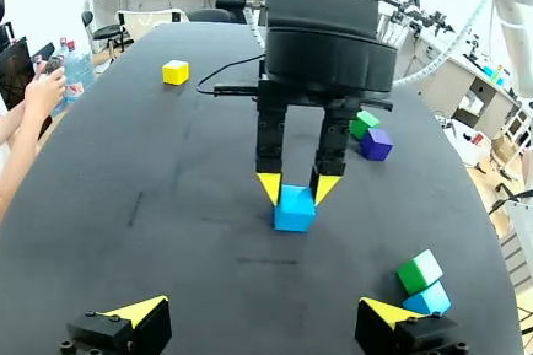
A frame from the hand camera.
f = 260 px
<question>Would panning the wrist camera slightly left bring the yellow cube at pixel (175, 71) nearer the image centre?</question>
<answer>Yes.</answer>
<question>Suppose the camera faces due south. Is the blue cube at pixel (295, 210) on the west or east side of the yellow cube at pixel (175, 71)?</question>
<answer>West.</answer>
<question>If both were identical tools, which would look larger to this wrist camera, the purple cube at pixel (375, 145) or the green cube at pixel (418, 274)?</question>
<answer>The green cube.</answer>
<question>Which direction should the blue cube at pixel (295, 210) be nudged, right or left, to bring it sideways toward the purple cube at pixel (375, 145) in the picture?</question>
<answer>Right.</answer>
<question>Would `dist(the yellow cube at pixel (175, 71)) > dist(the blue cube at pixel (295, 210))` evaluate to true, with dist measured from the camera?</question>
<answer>Yes.</answer>
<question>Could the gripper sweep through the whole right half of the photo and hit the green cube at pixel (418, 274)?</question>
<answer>Yes.</answer>
